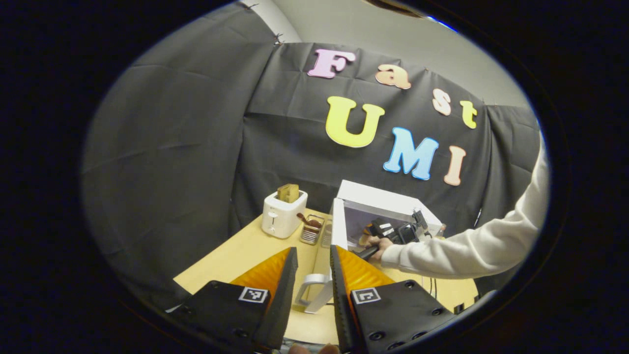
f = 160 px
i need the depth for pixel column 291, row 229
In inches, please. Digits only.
24.0
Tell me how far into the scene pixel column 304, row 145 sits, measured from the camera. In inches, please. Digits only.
34.6
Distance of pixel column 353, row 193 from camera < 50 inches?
yes
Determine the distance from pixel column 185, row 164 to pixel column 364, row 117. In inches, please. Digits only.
39.9
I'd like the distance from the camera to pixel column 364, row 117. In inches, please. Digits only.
32.6
